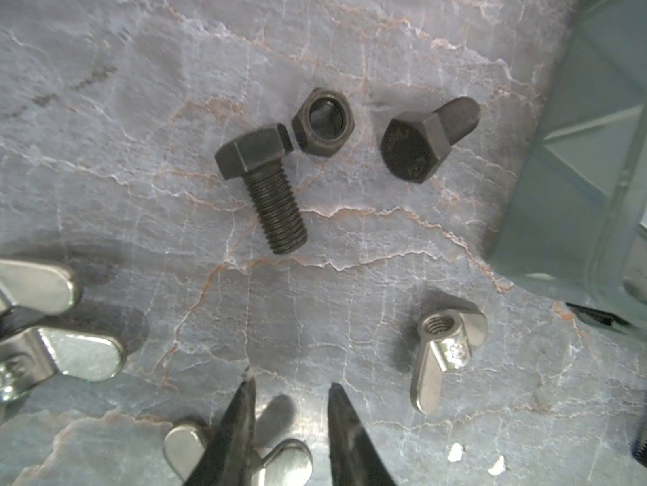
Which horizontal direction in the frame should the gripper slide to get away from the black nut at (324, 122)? Left.
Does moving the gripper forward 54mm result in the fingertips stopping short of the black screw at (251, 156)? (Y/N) N.
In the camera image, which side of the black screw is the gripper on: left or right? Right.
